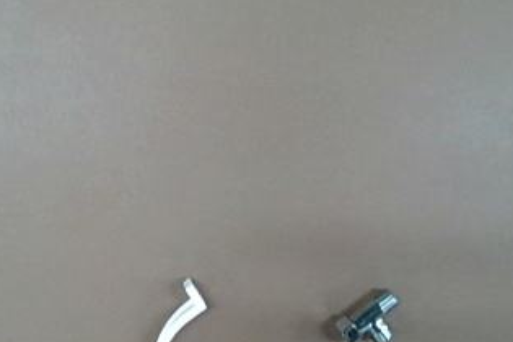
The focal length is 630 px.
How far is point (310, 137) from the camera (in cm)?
57.3
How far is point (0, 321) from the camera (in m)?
0.574
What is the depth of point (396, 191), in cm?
58.1
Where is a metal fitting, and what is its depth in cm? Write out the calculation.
Position in the image: (363, 324)
Edge pixels: (347, 341), (398, 301)
Size in the image = sqrt((398 - 347)^2 + (341 - 301)^2) = 65 px
Physical size ≈ 5.9 cm
Depth = focal length * physical size / size in the image = 630 * 5.9 / 65 = 57.2 cm
